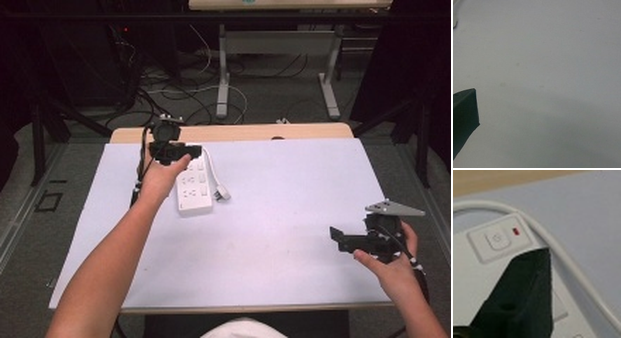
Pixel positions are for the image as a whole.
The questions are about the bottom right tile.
Depth to the surface at (558, 278), please.
A) 6.3 in B) 10.0 in
B)
Please tell me the depth of the surface at (589, 263) as seen from the camera.
A) 21.0 in B) 11.3 in
B)
How far away from the viewer does the surface at (554, 302) sit?
A) 9.6 in B) 4.7 in
A)
Judge whether the surface at (543, 210) lies more than 9.6 in away from the camera.
A) No B) Yes
B)
Tell me the distance from the camera to the surface at (579, 301).
A) 10.5 in B) 20.8 in
A)
Depth reading at the surface at (615, 174)?
A) 20.6 in B) 13.4 in
B)
If I'm looking through this camera, how far away is the surface at (513, 217)?
A) 11.1 in B) 5.1 in C) 52.0 in D) 24.0 in
A)
Distance of the surface at (554, 302) relative to the surface at (615, 174)?
A) 1.9 in B) 3.4 in C) 6.1 in
C)
